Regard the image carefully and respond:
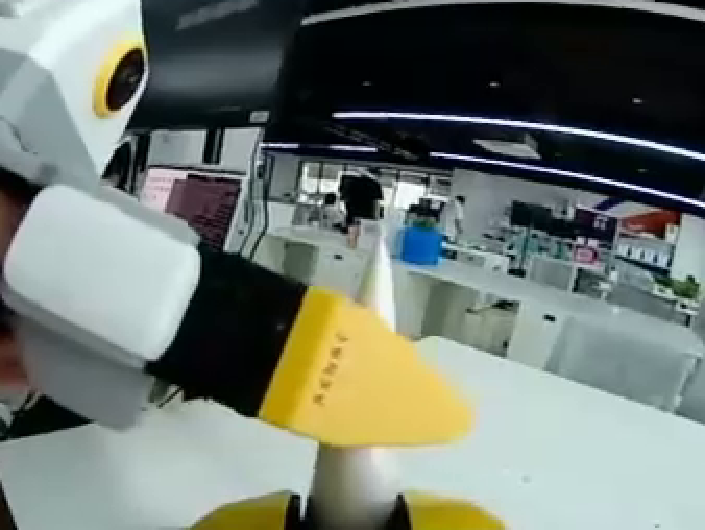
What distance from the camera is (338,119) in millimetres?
5520

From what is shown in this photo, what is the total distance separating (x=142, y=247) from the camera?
71 mm

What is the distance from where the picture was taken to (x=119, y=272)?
0.069m

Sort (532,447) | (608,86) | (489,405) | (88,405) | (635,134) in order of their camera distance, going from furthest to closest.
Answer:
(635,134), (608,86), (489,405), (532,447), (88,405)

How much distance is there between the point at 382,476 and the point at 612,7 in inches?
121.28

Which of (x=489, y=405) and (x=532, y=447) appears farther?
(x=489, y=405)

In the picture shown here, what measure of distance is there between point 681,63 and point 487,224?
3.300 meters

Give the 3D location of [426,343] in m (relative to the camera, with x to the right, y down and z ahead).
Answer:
(0.210, 0.220, 1.219)

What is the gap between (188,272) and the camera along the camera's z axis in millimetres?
75

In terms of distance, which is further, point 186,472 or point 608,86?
point 608,86

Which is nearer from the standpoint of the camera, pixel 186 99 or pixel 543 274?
pixel 186 99

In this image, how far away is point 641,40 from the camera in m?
2.343

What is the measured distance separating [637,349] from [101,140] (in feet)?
4.467

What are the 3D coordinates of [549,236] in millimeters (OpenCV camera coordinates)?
(2346, -369, 4871)

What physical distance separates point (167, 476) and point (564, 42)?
361.9cm

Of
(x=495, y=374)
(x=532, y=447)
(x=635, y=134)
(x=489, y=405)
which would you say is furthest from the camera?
(x=635, y=134)

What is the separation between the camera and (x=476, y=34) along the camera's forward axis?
3.166 meters

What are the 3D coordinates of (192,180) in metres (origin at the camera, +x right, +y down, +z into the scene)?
(-0.285, -0.155, 0.744)

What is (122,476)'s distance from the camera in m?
0.428

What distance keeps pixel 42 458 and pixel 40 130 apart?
0.520m

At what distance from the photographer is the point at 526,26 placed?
2.789 m

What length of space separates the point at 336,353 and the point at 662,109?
177.06 inches

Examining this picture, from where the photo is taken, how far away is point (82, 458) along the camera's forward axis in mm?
437
